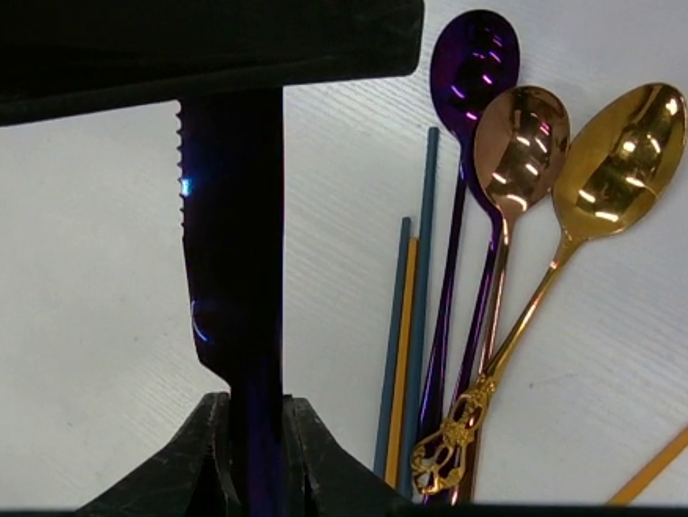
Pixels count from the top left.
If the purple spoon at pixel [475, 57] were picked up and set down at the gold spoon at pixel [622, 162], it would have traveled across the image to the right.
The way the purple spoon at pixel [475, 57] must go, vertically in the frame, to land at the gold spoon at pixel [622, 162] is down.
